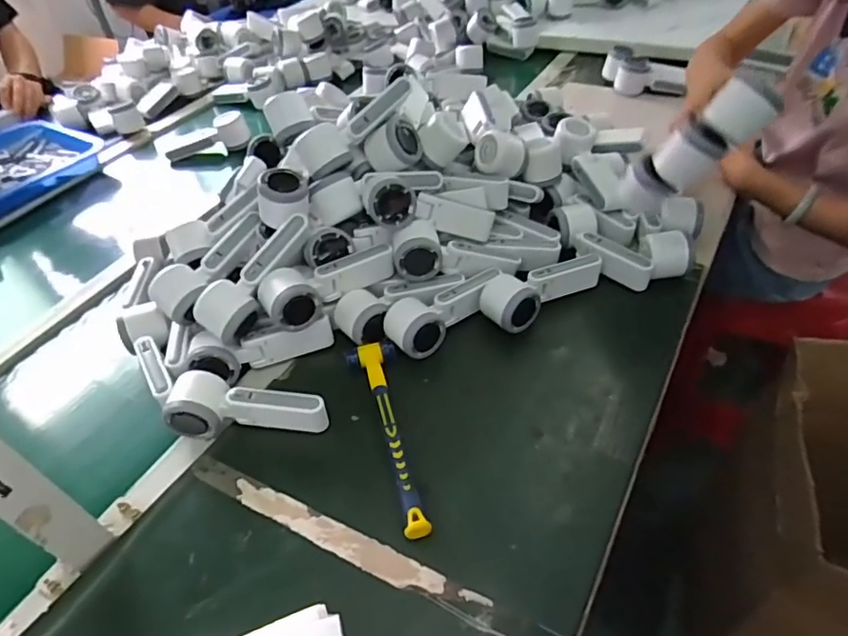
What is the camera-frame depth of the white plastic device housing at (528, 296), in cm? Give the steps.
Edge pixels: (489, 319), (593, 254)
Physical size across the view ≈ 15.4 cm
Size in pixels = √((593 − 489)² + (319 − 254)²) = 123 px
Focal length ≈ 550 px
Distance = focal length × physical size / size in pixels = 550 × 15.4 / 123 = 68.9 cm
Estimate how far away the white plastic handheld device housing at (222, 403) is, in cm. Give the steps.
Edge pixels: (163, 402), (329, 425)
Physical size across the view ≈ 17.8 cm
Size in pixels = √((329 − 163)² + (425 − 402)²) = 168 px
Distance = focal length × physical size / size in pixels = 550 × 17.8 / 168 = 58.3 cm
